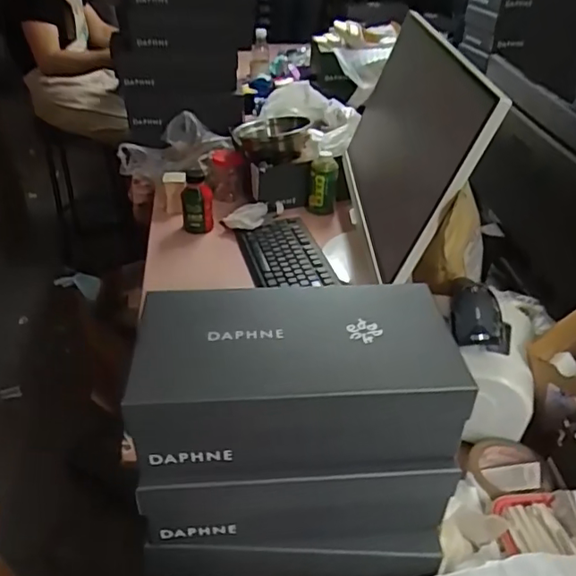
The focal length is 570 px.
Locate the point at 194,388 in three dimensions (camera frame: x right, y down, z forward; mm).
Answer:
(-84, 91, 511)

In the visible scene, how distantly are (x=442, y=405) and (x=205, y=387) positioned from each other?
0.210 metres

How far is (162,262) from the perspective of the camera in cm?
128.1

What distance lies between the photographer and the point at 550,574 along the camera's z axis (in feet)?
1.749

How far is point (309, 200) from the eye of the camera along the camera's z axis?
1.260 meters

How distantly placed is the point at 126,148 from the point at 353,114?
535 mm

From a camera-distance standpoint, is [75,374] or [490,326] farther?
[75,374]

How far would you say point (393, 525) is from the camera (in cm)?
57.4

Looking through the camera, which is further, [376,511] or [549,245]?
[549,245]

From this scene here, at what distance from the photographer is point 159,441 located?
48.7 centimetres

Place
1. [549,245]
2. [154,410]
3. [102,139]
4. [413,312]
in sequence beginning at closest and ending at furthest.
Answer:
[154,410]
[413,312]
[549,245]
[102,139]

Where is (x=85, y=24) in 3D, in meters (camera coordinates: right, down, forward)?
(-0.565, -0.734, 1.576)

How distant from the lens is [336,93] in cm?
161.8

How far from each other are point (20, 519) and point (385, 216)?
1149 mm

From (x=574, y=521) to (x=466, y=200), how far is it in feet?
1.352

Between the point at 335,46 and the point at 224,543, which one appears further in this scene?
the point at 335,46

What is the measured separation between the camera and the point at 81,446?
4.833 feet

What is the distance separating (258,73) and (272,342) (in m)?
1.708

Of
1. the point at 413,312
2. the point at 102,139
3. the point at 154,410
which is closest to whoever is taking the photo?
the point at 154,410

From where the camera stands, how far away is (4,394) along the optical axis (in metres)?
1.624

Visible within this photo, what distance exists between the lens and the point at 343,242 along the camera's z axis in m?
1.244

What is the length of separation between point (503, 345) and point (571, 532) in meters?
0.232

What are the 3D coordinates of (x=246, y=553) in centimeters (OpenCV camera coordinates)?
(-4.2, 26.7, 56.9)
